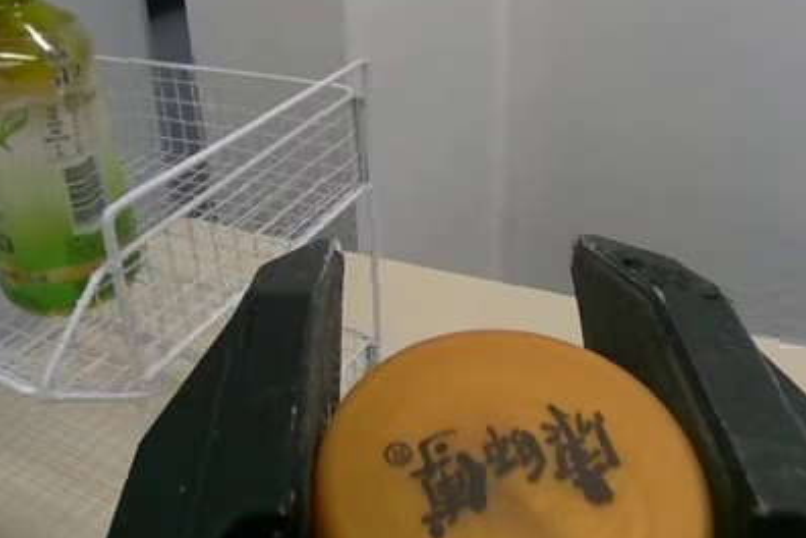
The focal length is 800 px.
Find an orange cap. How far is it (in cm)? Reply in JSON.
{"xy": [513, 502], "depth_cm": 6.1}
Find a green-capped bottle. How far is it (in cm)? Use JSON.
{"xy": [29, 135], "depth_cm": 31.0}
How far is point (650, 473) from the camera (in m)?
0.063
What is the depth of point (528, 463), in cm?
6.3
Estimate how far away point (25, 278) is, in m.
0.336
